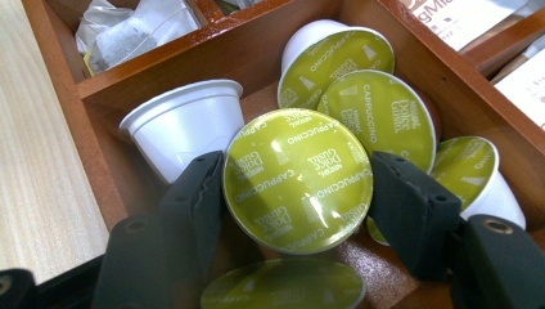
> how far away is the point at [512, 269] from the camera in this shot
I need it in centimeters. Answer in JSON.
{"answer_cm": 5.0}
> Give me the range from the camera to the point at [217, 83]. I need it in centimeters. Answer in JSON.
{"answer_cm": 10.1}
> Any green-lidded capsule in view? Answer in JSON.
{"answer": true}
